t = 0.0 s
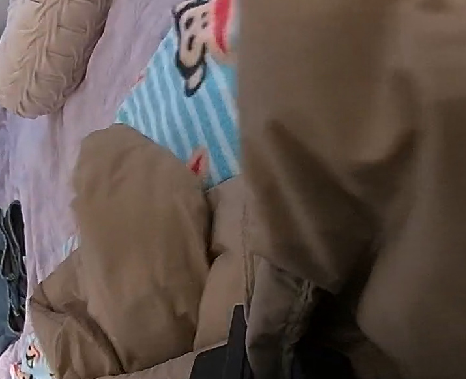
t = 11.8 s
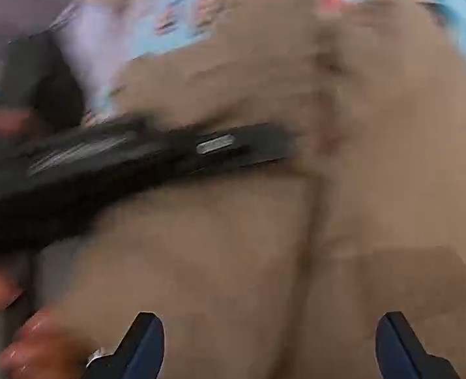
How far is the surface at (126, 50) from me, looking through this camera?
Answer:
745 millimeters.
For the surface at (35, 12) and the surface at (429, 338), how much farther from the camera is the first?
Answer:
1750 millimeters.
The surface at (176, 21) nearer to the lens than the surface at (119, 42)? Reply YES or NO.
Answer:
YES.
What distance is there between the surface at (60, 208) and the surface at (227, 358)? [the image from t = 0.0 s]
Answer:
497 millimeters.
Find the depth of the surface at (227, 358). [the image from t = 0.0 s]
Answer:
90 millimeters.
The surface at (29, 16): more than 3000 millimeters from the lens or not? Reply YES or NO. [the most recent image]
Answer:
NO.
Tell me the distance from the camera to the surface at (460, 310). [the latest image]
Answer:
178 millimeters.
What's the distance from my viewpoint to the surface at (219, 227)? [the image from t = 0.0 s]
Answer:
178 millimeters.
